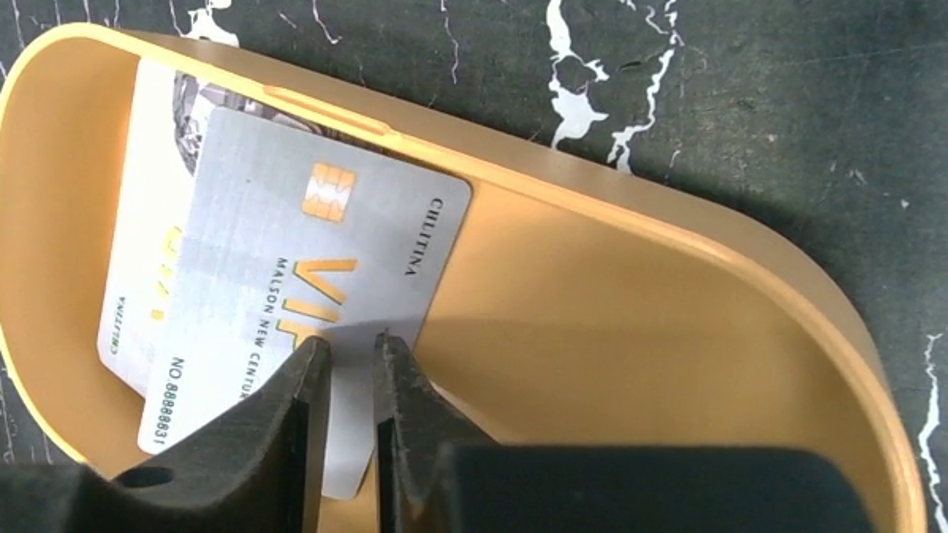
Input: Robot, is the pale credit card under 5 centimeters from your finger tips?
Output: yep
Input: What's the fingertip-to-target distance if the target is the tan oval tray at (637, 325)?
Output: 6.0 centimeters
